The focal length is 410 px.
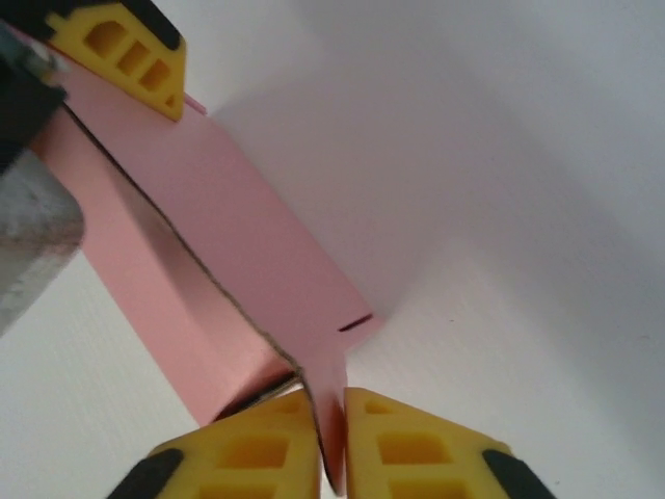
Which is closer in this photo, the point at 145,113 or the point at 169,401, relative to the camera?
the point at 145,113

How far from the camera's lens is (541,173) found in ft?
0.599

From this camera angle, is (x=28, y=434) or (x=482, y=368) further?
(x=28, y=434)

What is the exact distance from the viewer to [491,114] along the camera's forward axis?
0.191 meters

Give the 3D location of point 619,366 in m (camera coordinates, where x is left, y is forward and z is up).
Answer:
(-0.119, 0.167, -0.049)

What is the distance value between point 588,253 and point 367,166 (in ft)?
0.354

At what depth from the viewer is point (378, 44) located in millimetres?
210

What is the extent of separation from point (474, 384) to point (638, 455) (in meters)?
0.067

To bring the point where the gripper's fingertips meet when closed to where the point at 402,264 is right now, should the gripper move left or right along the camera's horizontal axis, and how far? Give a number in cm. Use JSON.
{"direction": "right", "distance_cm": 3.2}

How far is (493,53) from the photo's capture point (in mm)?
194

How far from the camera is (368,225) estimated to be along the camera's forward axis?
203mm

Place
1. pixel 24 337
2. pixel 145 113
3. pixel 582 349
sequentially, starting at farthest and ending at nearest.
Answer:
1. pixel 24 337
2. pixel 582 349
3. pixel 145 113

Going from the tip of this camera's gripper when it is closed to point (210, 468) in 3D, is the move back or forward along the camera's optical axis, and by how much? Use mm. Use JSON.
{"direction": "back", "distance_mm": 35}

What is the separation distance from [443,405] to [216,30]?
0.241m

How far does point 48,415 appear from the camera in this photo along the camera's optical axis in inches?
9.11

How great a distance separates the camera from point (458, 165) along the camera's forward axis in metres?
0.193

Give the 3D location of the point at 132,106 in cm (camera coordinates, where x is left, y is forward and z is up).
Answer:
(6.9, 13.9, 4.9)

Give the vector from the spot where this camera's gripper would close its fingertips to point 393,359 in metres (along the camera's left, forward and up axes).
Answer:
(-0.027, 0.100, -0.017)

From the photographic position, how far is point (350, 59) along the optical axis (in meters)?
0.214

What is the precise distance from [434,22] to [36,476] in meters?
0.330

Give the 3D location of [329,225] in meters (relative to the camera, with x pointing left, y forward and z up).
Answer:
(0.002, 0.208, 0.012)

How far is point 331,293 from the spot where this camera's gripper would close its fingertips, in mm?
91

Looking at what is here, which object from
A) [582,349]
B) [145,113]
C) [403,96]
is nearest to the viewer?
[145,113]

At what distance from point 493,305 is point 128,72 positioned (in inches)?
6.74

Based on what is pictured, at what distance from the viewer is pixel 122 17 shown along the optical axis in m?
0.120

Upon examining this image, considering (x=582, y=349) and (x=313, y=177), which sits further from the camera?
(x=313, y=177)

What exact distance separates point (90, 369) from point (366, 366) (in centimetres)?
15.5
